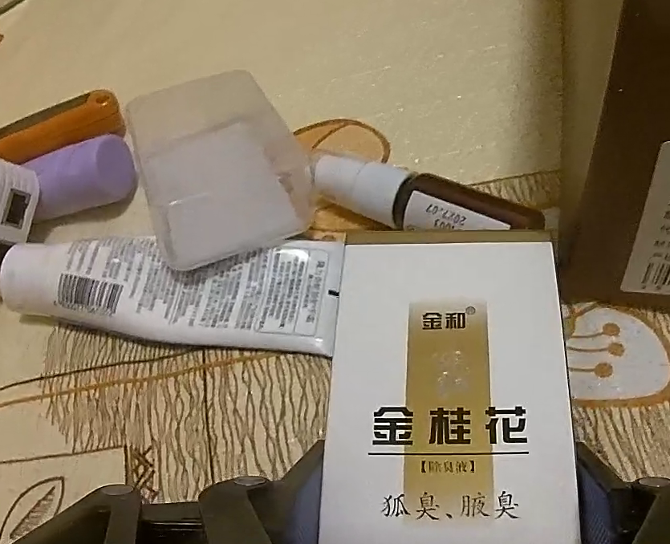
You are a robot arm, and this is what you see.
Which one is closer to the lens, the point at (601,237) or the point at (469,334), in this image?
the point at (469,334)
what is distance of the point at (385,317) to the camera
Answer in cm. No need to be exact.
13cm
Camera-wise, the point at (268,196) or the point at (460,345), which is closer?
the point at (460,345)
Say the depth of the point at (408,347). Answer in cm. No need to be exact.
13cm
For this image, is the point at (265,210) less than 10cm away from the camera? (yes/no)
no
